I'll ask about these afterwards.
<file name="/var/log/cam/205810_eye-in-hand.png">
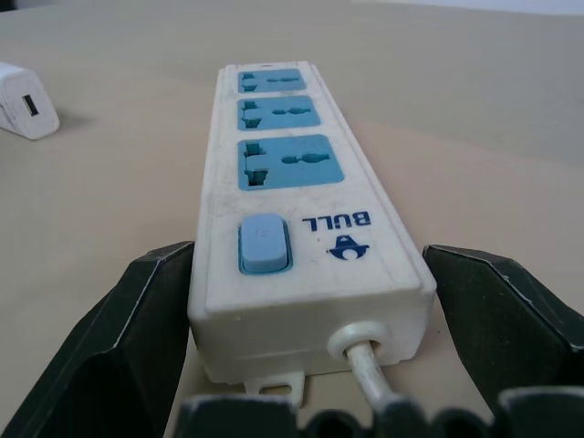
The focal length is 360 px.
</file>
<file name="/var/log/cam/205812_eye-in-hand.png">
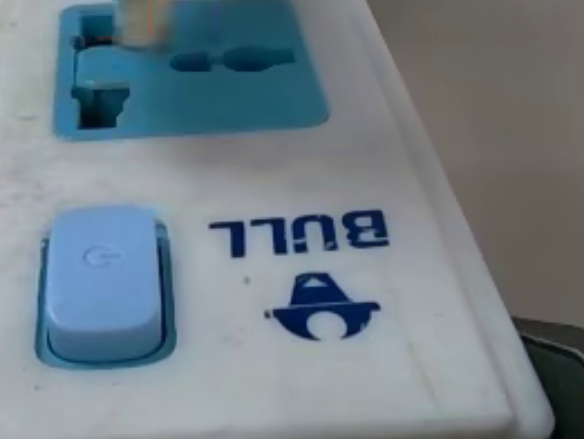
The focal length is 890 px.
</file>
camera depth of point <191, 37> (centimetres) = 11.7
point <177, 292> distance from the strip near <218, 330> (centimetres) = 0.6
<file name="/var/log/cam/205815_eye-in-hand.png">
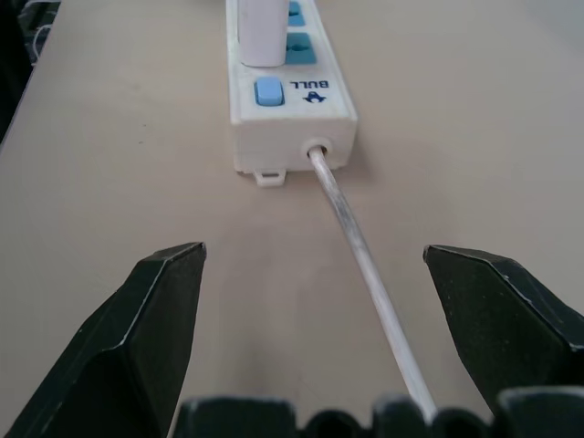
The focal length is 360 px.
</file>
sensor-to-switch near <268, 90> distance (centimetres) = 17.3
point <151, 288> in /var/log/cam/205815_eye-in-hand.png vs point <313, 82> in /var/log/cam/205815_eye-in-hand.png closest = point <151, 288> in /var/log/cam/205815_eye-in-hand.png
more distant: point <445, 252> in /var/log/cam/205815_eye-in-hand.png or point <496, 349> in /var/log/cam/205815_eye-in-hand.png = point <445, 252> in /var/log/cam/205815_eye-in-hand.png
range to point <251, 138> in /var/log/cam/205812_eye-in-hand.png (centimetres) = 10.2
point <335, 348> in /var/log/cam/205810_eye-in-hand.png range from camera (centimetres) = 8.6
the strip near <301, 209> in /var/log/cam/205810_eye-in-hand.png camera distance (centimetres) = 10.1
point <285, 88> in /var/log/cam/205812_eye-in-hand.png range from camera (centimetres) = 11.0
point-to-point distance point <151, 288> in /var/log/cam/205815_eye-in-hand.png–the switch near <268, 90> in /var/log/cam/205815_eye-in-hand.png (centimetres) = 13.1
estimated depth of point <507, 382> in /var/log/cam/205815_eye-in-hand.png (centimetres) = 6.9
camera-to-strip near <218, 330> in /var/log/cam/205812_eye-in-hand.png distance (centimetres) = 8.0
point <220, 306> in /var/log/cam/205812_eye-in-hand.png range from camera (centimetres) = 8.3
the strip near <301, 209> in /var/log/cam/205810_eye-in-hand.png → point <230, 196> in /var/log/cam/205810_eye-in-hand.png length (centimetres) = 2.2
